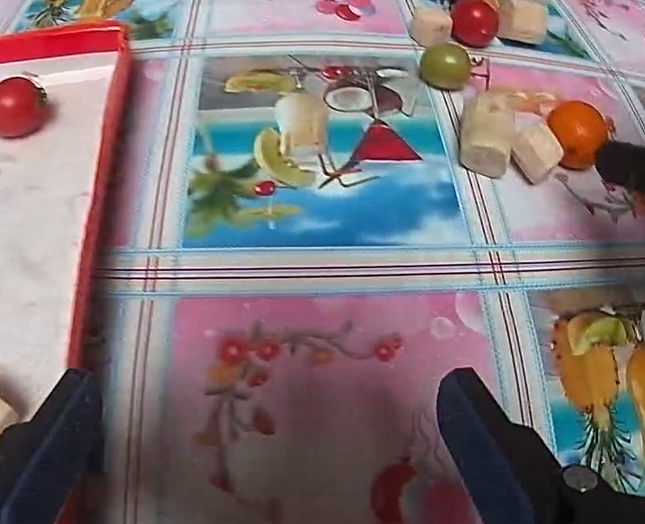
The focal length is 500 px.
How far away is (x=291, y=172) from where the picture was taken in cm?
22.0

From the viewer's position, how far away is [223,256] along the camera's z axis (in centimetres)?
19.7

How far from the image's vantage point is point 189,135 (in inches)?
8.97

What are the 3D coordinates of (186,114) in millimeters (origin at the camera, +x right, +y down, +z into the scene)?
(-68, -74, 235)

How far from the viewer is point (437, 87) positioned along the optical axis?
258mm

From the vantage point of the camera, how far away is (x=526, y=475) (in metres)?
0.077

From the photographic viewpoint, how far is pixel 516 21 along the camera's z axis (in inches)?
10.71

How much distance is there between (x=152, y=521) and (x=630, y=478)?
0.183 metres

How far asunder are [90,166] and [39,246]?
0.047 metres

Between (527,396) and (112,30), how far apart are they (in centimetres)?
26.3

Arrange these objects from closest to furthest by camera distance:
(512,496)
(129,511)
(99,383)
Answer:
(512,496)
(129,511)
(99,383)

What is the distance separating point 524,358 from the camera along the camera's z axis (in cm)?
18.5

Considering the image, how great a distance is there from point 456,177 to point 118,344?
16.6 centimetres

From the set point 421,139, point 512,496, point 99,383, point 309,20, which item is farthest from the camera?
point 309,20

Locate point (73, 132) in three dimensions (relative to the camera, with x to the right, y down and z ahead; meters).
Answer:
(-0.124, -0.065, 0.220)

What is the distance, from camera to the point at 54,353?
0.544ft

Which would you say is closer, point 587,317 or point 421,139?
point 587,317

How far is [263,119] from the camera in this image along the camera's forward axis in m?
0.237

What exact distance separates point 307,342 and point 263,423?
3.4 centimetres

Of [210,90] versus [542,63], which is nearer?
[210,90]

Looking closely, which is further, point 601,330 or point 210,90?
point 210,90

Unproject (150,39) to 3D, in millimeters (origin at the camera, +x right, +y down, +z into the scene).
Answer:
(-102, -134, 265)

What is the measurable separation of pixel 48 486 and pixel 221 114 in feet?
0.653
